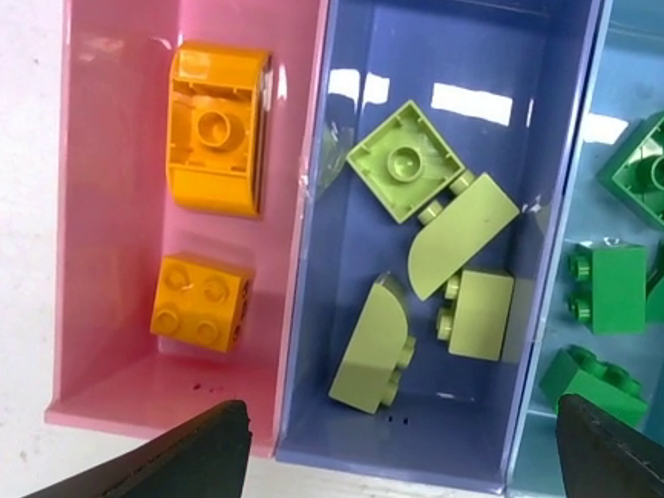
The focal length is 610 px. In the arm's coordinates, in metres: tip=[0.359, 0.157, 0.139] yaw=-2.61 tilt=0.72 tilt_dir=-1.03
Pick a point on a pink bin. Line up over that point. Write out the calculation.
Pink bin: pixel (124, 382)
Going straight down, the gripper lands at: (412, 352)
Error right in the image ≈ -0.105 m
Error up in the image ≈ -0.008 m
Image right, in the arm's axes = (cos(yaw), sin(yaw)) = (cos(-2.61), sin(-2.61)) = (-0.862, -0.507)
Image up, in the arm's axes = (-sin(yaw), cos(yaw)) = (0.507, -0.862)
Move = error right × image right + error up × image up = -0.105 × (-0.862, -0.507) + (-0.008) × (0.507, -0.862) = (0.086, 0.060) m
Goal = tip + move = (0.359, 0.157) + (0.086, 0.060) = (0.445, 0.217) m
Length of the move = √(0.086² + 0.060²) = 0.105 m
Lined up before moving (within 0.02 m)? 0.105 ≥ 0.02, so no
